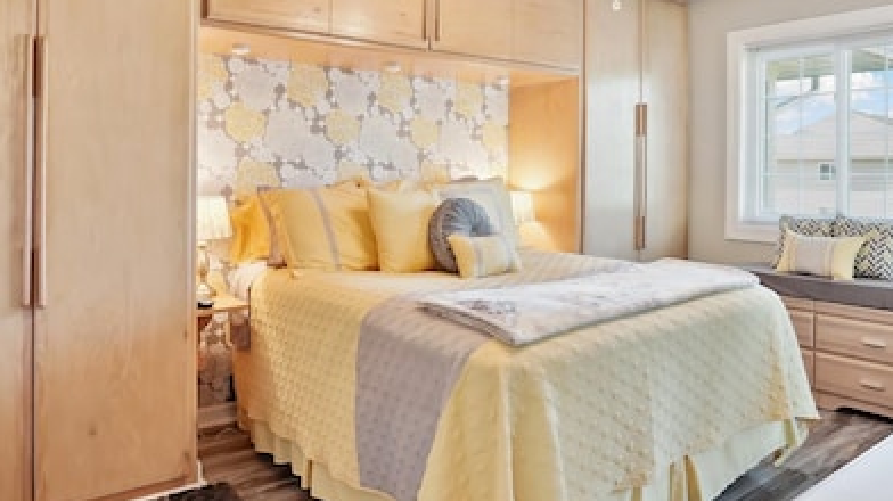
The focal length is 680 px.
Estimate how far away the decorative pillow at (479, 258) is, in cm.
300.0
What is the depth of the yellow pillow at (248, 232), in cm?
319.3
